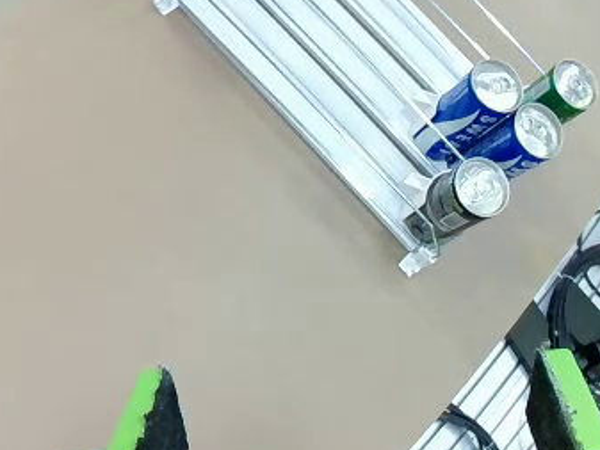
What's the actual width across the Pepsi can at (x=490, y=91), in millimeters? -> 48 millimeters or so.
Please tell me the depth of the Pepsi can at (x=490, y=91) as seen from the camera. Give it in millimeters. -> The depth is 533 millimeters.
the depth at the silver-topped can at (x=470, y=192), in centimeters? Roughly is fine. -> 52 centimeters from the camera.
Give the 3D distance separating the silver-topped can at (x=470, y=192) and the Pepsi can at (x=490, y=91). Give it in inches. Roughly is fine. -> The distance is about 4 inches.
